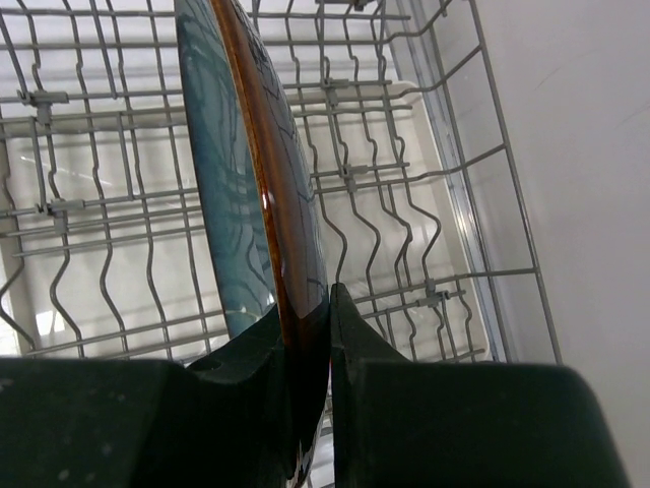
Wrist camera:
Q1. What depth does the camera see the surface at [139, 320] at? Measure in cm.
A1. 30.3

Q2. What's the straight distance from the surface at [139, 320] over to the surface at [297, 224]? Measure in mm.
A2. 251

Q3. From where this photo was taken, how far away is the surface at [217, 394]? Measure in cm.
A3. 4.2

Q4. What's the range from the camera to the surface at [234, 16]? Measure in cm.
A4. 10.0

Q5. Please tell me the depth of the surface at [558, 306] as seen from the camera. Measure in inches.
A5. 16.2

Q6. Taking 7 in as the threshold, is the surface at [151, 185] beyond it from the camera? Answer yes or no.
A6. Yes

